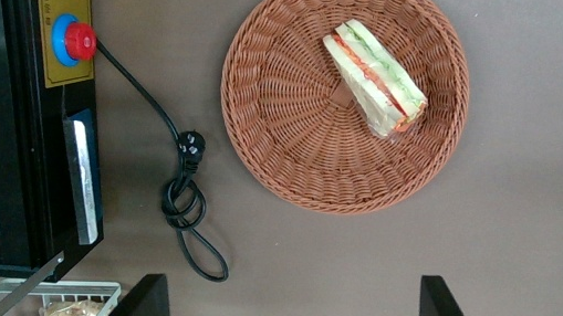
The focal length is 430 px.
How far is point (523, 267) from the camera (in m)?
0.628
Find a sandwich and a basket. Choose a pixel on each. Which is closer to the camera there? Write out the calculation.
Sandwich: at (375, 79), depth ≈ 45.9 cm
Basket: at (293, 139), depth ≈ 56.3 cm
Comparison: 45.9 < 56.3
Answer: sandwich
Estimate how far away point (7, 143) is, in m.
0.442
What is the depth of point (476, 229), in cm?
61.2
